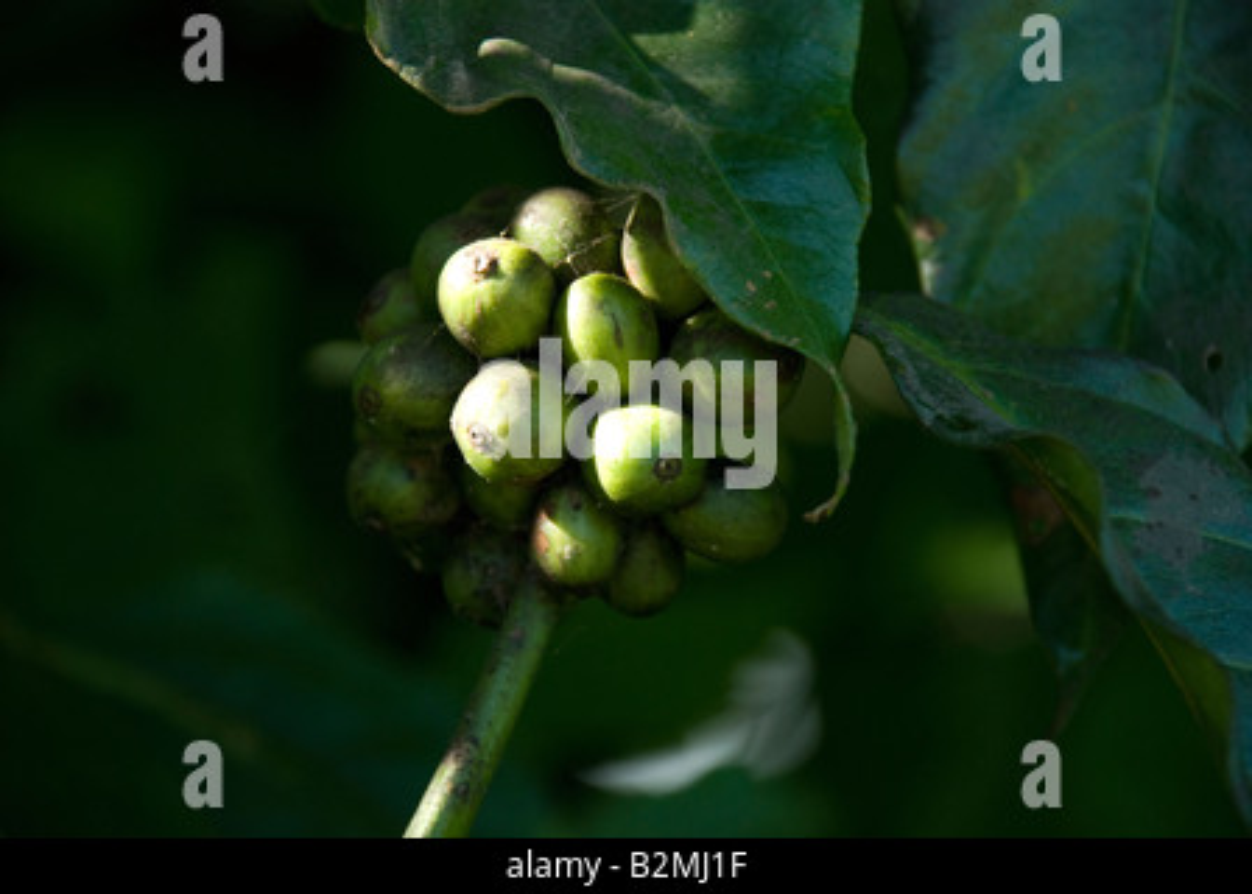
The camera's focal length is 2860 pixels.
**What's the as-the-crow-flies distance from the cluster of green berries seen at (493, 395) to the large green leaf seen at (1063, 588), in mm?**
81 mm.

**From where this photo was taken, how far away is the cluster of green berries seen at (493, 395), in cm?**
30.9 cm.

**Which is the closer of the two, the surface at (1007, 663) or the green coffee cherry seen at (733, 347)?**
The green coffee cherry seen at (733, 347).

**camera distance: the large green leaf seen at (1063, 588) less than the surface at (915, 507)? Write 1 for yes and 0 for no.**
1

